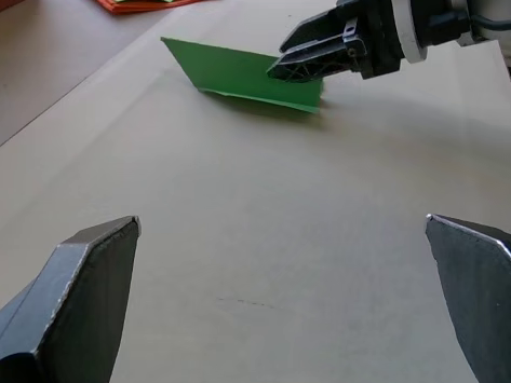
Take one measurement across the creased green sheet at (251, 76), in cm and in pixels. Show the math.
Real size ~ 12.1 cm
Opposite edges: (178, 62), (321, 90)
Apparent size = sqrt((321 - 178)**2 + (90 - 62)**2) = 146 px
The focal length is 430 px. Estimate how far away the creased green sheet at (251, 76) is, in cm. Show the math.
Depth = focal length * real size / apparent size = 430 * 12.1 / 146 = 35.6 cm
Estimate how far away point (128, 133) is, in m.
0.317
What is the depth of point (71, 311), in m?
0.065
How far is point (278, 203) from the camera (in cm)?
27.4
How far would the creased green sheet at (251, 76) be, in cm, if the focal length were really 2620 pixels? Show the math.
Depth = focal length * real size / apparent size = 2620 * 12.1 / 146 = 217.1 cm
